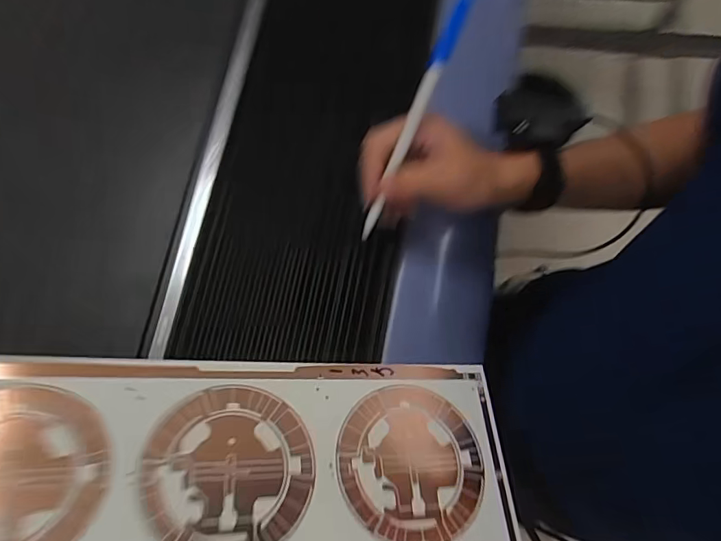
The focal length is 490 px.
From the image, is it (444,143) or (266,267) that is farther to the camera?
(266,267)

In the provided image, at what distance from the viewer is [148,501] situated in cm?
24.5

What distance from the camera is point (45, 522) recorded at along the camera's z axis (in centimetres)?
22.9

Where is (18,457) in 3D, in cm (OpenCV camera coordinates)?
(-17.1, 9.3, 24.1)

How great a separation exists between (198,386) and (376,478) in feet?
0.379

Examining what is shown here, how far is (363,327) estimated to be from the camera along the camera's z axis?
41.9 cm

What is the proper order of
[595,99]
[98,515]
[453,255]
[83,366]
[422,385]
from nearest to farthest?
1. [98,515]
2. [83,366]
3. [422,385]
4. [453,255]
5. [595,99]

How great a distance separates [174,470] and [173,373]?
53mm

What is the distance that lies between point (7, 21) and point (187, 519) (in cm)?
57.6

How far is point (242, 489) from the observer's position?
263mm

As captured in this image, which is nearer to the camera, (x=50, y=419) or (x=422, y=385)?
(x=50, y=419)

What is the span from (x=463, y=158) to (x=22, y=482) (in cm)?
32.9

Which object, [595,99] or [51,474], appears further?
[595,99]

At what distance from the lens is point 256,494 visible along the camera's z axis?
0.865ft

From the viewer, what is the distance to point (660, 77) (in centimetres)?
138.0

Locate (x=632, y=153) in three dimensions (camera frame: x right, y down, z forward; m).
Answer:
(0.227, -0.098, 0.411)

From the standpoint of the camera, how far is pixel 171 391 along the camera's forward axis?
0.274 meters

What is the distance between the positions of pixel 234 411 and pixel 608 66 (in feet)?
4.589

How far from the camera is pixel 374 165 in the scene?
1.170ft

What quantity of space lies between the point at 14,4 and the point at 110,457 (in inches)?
21.28

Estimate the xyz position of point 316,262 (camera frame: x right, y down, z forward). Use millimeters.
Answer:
(-39, -7, 431)

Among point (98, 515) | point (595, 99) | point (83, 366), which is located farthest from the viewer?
point (595, 99)

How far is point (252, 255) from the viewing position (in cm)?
42.9
